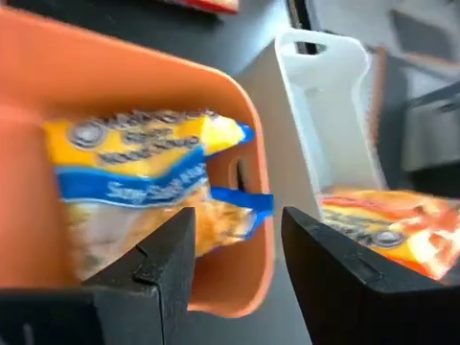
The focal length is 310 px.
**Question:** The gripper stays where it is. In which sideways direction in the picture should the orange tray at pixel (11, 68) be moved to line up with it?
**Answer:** Right.

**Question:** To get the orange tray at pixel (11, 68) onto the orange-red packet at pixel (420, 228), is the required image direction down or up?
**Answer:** Down.

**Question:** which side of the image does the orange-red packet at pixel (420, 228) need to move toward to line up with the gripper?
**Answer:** Left.

